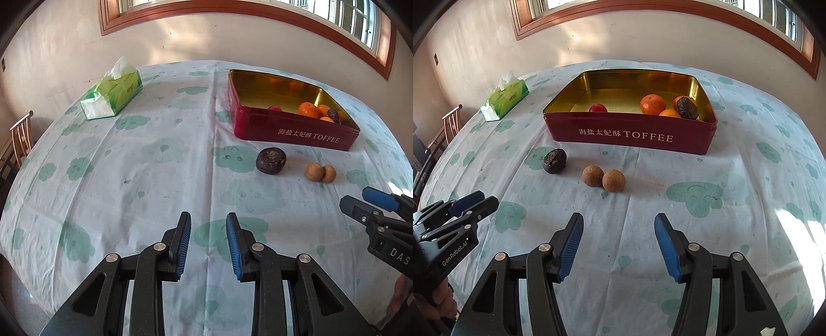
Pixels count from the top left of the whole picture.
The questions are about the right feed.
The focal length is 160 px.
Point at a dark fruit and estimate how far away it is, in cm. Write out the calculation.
Pixel: (554, 160)
Opposite edges: (553, 174), (556, 148)
Size in pixels = √((556 − 553)² + (174 − 148)²) = 26 px
Real size ≈ 3.1 cm
Distance from the camera = focal length × real size ÷ size in pixels = 160 × 3.1 ÷ 26 = 19.1 cm
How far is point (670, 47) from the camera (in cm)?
44.3
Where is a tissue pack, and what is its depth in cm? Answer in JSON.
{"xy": [504, 97], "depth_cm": 30.1}
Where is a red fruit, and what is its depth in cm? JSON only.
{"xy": [598, 108], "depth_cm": 22.4}
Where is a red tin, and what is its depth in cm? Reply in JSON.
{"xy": [632, 134], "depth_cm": 19.1}
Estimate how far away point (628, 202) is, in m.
0.16
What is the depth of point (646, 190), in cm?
16.9
